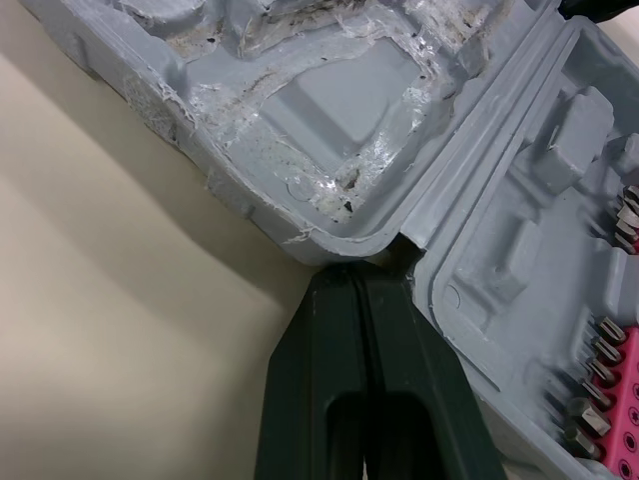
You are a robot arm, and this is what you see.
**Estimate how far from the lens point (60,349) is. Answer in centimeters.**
Somewhere near 7.3 cm.

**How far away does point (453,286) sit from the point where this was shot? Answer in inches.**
Roughly 4.1 in from the viewpoint.

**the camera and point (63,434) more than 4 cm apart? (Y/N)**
Y

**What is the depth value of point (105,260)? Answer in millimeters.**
Maybe 81 mm.

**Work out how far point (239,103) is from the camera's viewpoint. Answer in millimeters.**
Looks like 101 mm.

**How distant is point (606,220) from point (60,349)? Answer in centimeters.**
About 17.7 cm.

